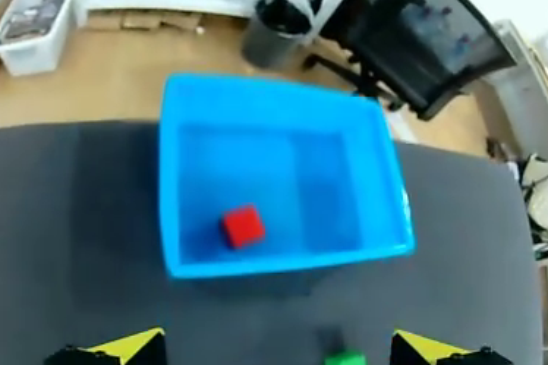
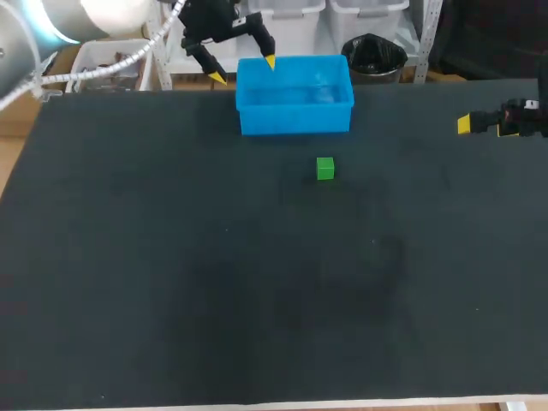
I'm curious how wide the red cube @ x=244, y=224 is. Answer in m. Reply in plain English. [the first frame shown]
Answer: Looks like 0.033 m.
